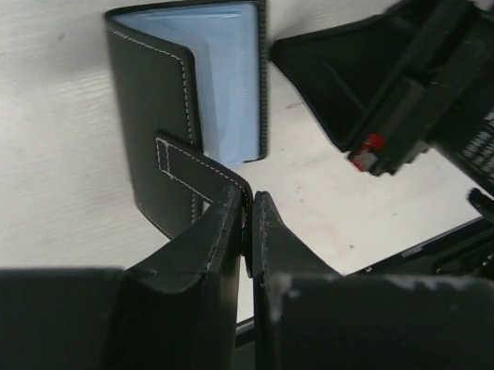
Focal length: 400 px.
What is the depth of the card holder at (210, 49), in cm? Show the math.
Physical span ≈ 8.8 cm
Edges: (122, 124), (266, 110)
Span in the image = √((266 − 122)² + (124 − 110)²) = 145 px
Depth = focal length × physical span / span in the image = 400 × 8.8 / 145 = 24.3 cm
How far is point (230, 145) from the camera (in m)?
0.252
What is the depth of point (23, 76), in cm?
19.1
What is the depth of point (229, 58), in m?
0.228
